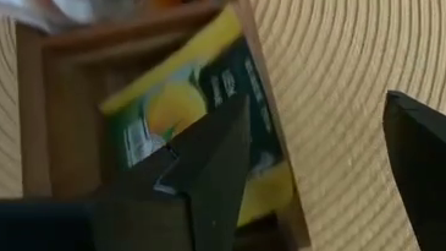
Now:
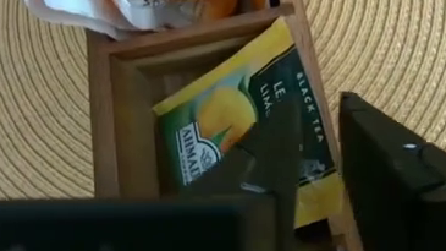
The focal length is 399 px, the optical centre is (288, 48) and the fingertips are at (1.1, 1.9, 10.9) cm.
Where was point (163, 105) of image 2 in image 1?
[108, 103]
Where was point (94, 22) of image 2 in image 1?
[24, 12]
